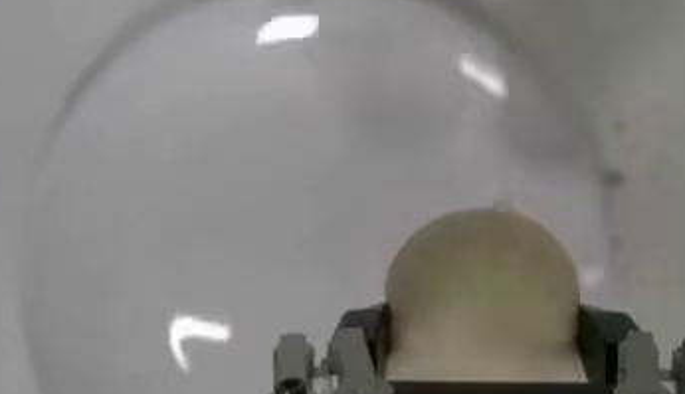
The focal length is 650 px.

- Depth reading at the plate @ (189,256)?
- 38.4 centimetres.
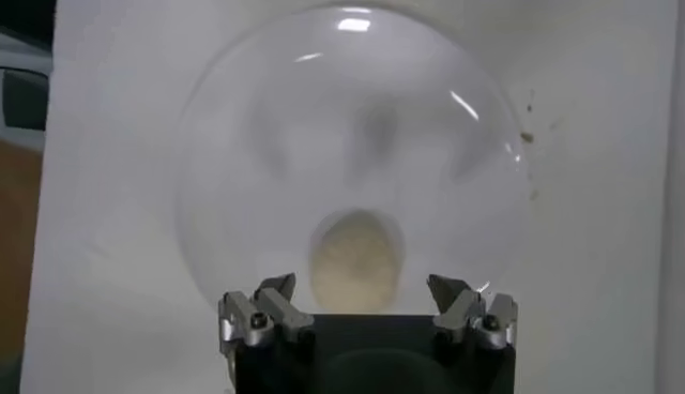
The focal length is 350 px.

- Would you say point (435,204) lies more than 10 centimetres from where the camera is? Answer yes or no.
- Yes.
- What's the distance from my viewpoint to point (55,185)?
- 31.0 centimetres.
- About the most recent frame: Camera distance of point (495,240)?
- 32.4 centimetres.
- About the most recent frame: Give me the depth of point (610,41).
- 34.3 centimetres.
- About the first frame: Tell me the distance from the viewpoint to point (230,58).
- 37.1 centimetres.
